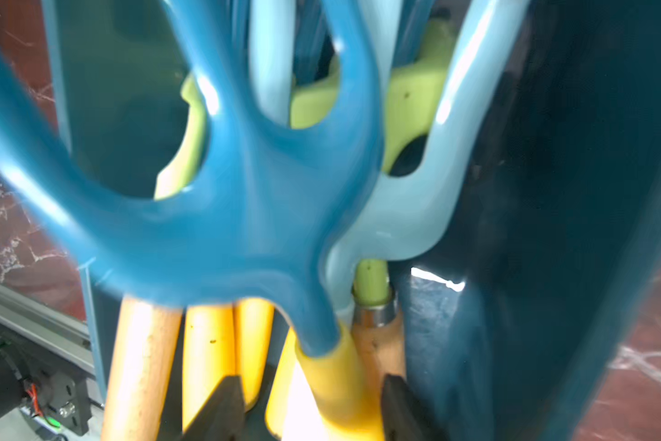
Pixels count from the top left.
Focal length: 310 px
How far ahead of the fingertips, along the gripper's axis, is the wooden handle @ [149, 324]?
1.0 inches
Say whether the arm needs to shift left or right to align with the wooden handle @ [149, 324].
Left
